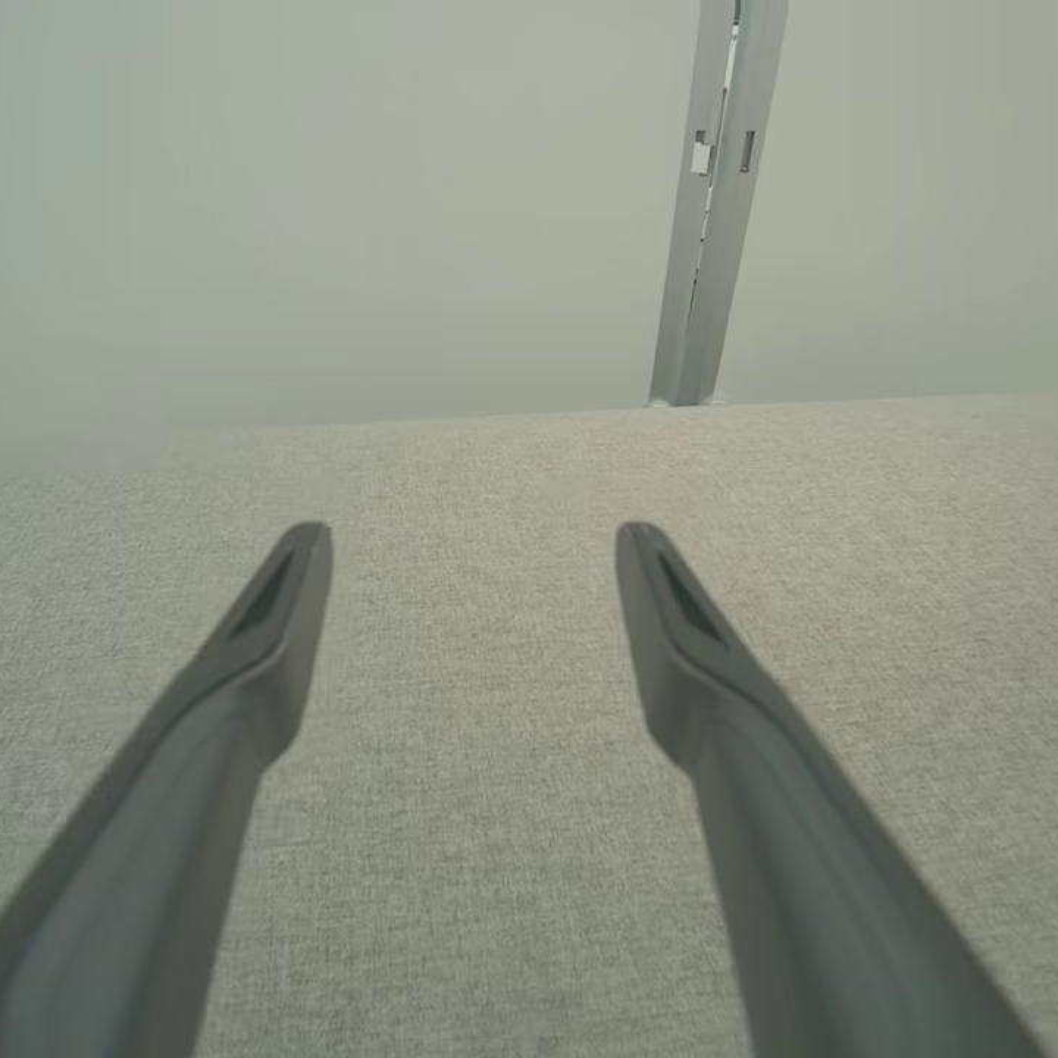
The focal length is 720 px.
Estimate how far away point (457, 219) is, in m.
0.662
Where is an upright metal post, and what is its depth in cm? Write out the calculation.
Position in the image: (714, 207)
Endpoints: (678, 196), (751, 205)
Size in pixels = √((751 − 678)² + (205 − 196)²) = 74 px
Real size ≈ 7.2 cm
Depth = focal length × real size / size in pixels = 720 × 7.2 / 74 = 70.1 cm
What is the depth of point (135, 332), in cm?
69.1
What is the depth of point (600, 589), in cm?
28.8
